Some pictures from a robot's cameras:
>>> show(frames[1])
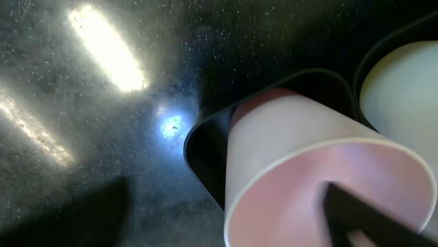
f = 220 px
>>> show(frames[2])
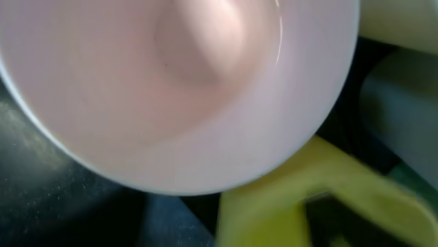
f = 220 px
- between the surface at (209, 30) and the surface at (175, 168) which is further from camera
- the surface at (209, 30)
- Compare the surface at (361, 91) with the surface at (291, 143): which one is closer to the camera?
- the surface at (291, 143)
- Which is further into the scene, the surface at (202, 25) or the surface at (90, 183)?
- the surface at (90, 183)
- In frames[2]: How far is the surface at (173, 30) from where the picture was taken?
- roughly 117 mm
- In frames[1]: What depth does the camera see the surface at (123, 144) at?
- roughly 160 mm
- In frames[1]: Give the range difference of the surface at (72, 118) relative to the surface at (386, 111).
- roughly 24 mm
